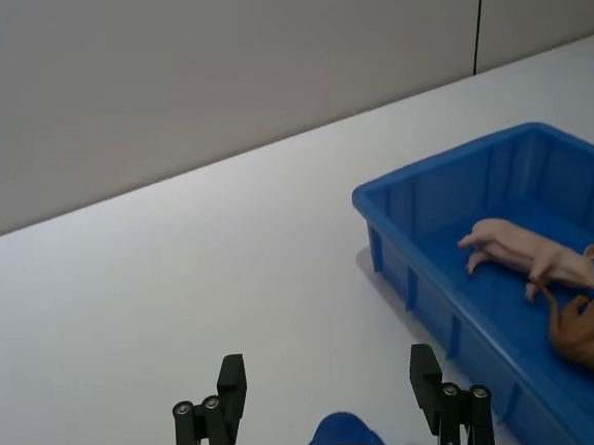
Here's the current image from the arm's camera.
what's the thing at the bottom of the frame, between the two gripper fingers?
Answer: a rounded blue object, partly cut off
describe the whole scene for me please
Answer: A two-fingered black gripper is over a mostly empty white table that meets a plain pale wall. On the right is a blue plastic bin holding toy animals, including a pinkish pig-like one and a brown one. A rounded blue object pokes up at the bottom between the fingers.
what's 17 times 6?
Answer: It's 102
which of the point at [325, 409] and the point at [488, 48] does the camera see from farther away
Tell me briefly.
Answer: I'd go with the point at [488, 48].
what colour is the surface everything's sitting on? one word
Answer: White
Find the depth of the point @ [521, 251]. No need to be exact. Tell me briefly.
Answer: 28 cm or so.
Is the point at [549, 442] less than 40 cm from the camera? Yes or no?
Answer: Yes.
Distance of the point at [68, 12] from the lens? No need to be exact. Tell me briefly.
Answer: 37 cm.
